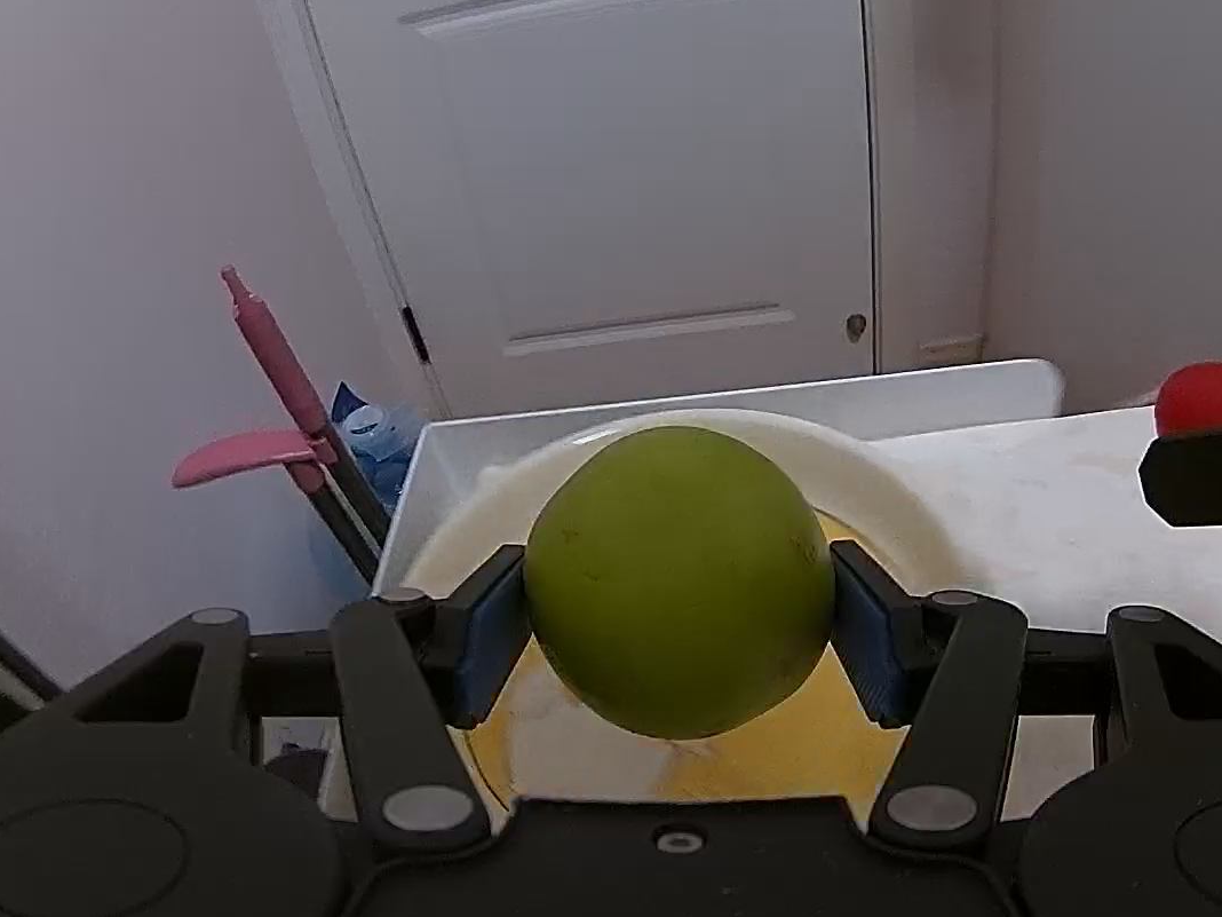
Q: Straight-line distance, the small red tomato at pixel 1209,394 to the green apple at pixel 676,564? Round it.
A: Approx. 0.11 meters
Q: Is the green apple's width under 0.08 meters?
A: Yep
Q: What's farther from the viewpoint: the small red tomato at pixel 1209,394 or the green apple?
A: The small red tomato
